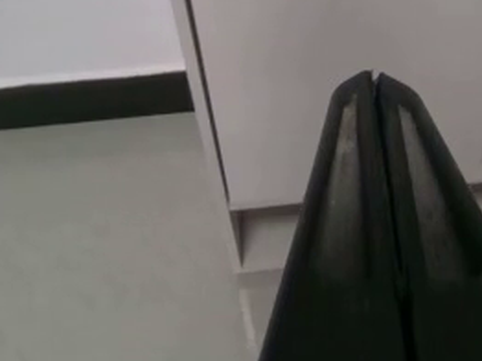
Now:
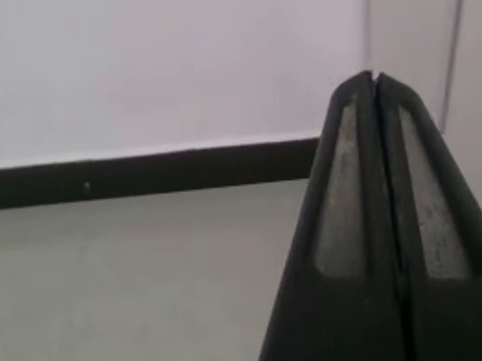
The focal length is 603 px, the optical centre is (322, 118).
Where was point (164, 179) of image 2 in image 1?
[2, 116]
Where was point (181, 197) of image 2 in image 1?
[25, 134]
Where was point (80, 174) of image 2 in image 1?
out of view
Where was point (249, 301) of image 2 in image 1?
[76, 245]
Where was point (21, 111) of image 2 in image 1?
out of view
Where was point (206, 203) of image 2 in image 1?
[51, 141]
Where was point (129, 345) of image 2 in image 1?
out of view
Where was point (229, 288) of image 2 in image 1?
[58, 231]
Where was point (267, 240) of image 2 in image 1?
[107, 181]
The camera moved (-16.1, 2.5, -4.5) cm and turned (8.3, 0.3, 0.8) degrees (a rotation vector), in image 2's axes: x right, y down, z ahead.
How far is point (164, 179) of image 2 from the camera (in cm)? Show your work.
Same point in image 1: (2, 116)
Lens distortion: small
Corrected for the turn = (2, 116) rotated by (-8.3, -0.3, -0.8) degrees = (-5, 209)
Parallax in x = -5 − 164 = -169 px
Pixels from centre = -5 − 322 = -327 px
Depth = (focal length × move right − pixels from centre × move ahead) ÷ parallax = (603 × (-16.1) − (-327) × (-4.5)) ÷ (-169) = (-9708.3 − 1471.5) ÷ (-169) = -11179.8 ÷ (-169) = 66.2 cm
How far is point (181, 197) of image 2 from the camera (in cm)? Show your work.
Same point in image 1: (25, 134)
Lens distortion: small
Corrected for the turn = (25, 134) rotated by (-8.3, -0.3, -0.8) degrees = (17, 227)
Parallax in x = 17 − 181 = -164 px
Pixels from centre = 17 − 322 = -305 px
Depth = (focal length × move right − pixels from centre × move ahead) ÷ parallax = (603 × (-16.1) − (-305) × (-4.5)) ÷ (-164) = (-9708.3 − 1372.5) ÷ (-164) = -11080.8 ÷ (-164) = 67.6 cm
